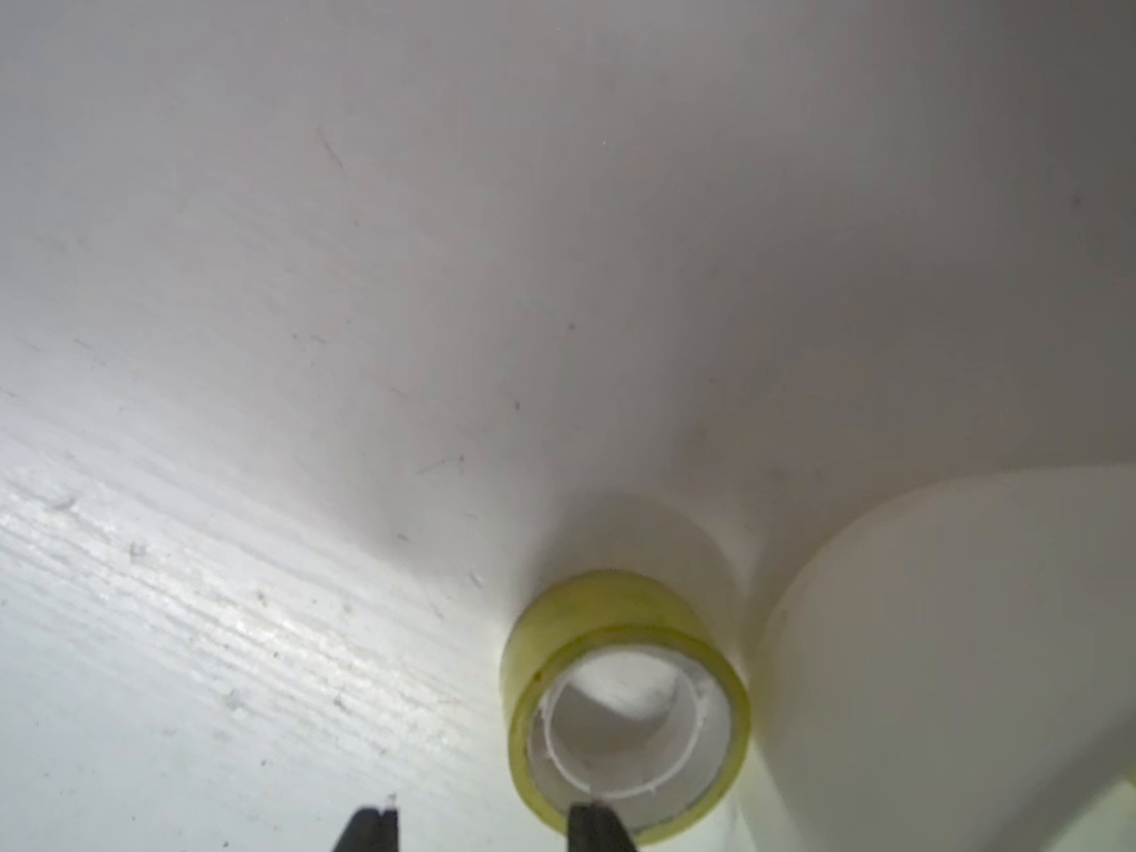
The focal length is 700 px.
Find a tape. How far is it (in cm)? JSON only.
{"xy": [622, 695], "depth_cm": 13.6}
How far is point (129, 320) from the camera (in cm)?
10.9
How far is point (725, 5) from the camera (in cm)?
10.4
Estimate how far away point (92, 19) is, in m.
0.098
